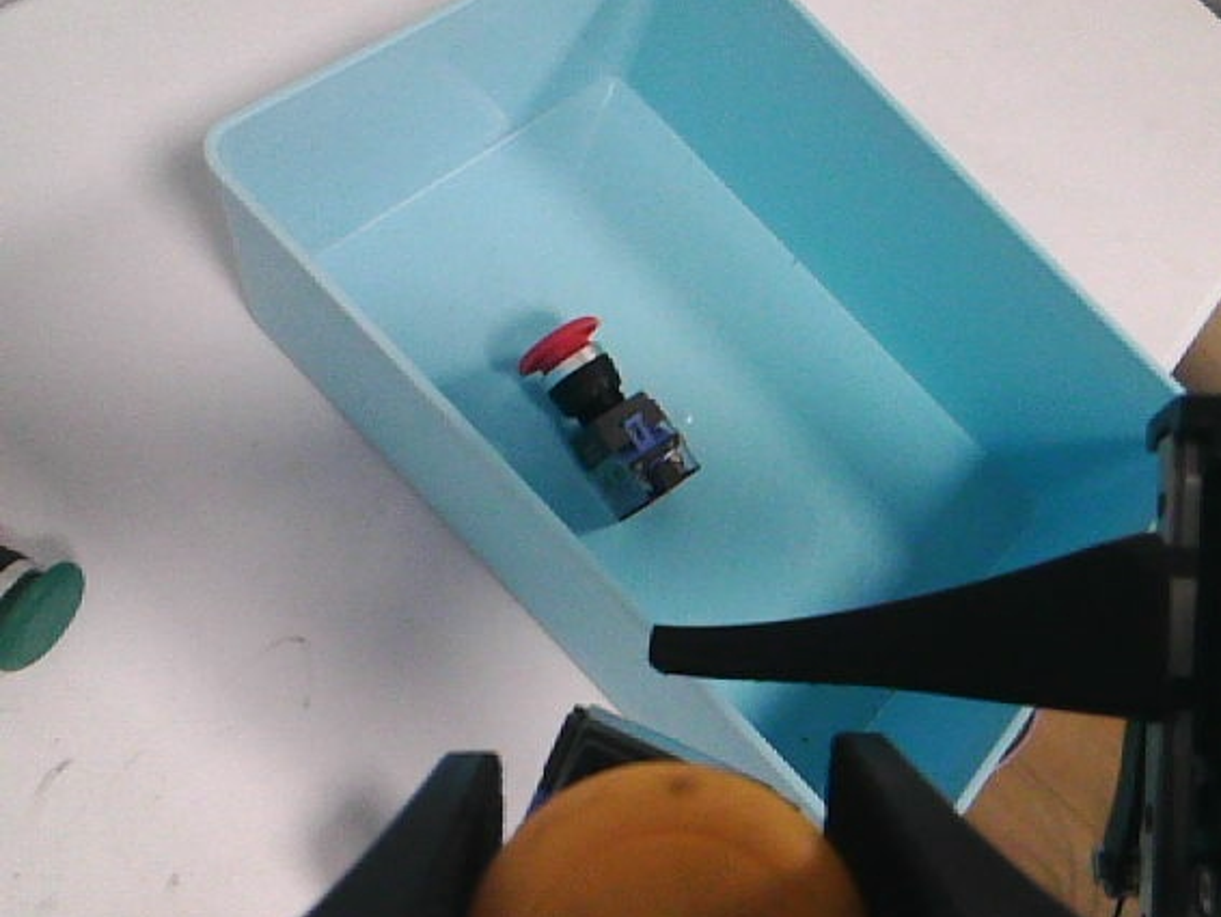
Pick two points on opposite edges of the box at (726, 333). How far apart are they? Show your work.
Actual size ≈ 23.9 cm
Edge pixels: (488, 562), (930, 138)
Size in pixels = √((930 − 488)² + (562 − 138)²) = 612 px
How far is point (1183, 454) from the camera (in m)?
0.18
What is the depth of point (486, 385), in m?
0.43
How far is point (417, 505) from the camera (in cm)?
41.4
